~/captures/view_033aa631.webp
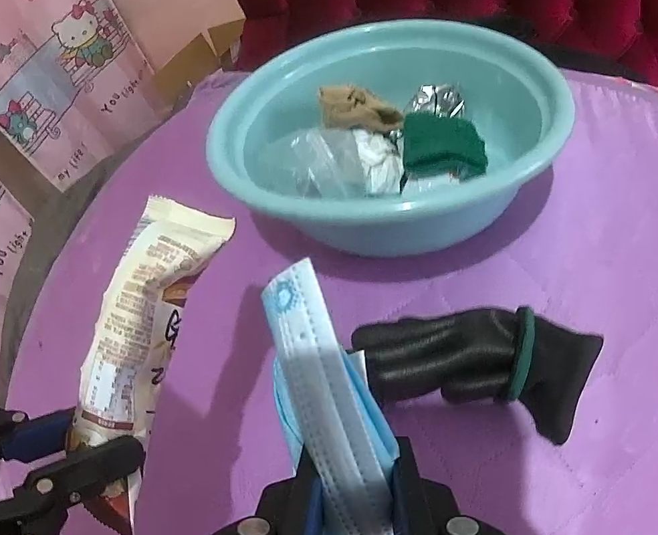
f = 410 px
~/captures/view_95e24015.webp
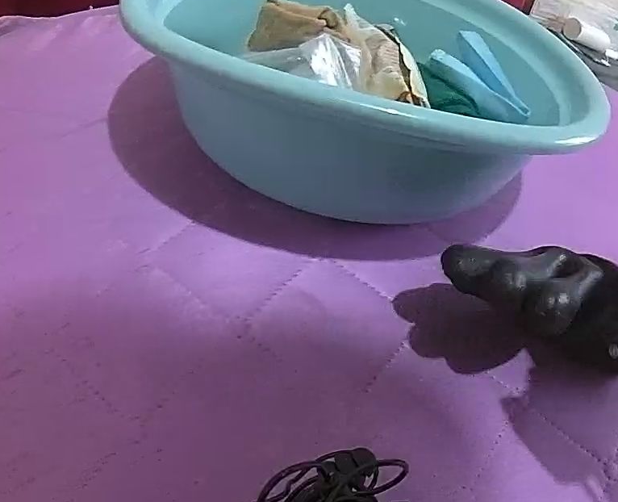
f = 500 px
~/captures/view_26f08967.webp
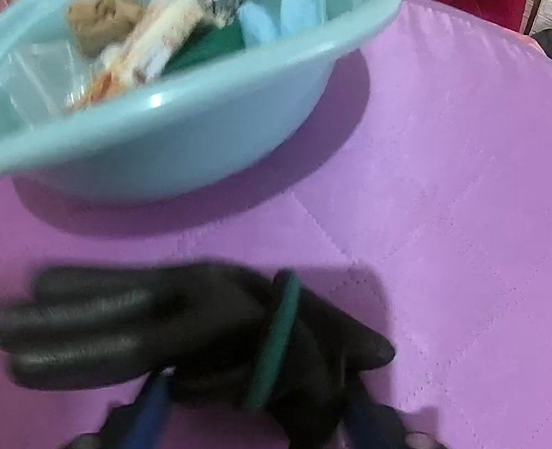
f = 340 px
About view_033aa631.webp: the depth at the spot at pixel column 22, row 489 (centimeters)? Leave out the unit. 10.3
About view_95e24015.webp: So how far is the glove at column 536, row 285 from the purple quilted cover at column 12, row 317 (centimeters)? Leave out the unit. 21.6
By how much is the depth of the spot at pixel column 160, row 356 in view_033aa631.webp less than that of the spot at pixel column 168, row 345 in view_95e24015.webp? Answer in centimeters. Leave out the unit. 3.3
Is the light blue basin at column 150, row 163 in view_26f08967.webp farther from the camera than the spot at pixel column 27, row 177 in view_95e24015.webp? no
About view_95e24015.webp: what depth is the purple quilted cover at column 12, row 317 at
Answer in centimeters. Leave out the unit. 19.1
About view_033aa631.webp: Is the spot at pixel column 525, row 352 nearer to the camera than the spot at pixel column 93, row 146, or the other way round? spot at pixel column 525, row 352
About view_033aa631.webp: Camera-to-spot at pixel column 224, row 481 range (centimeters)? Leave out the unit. 23.8
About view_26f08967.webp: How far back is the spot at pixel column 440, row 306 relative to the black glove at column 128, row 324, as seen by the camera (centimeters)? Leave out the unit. 4.4
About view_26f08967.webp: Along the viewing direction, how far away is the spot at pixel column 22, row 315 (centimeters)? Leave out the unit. 8.4
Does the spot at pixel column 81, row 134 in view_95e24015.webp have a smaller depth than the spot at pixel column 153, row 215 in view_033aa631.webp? no
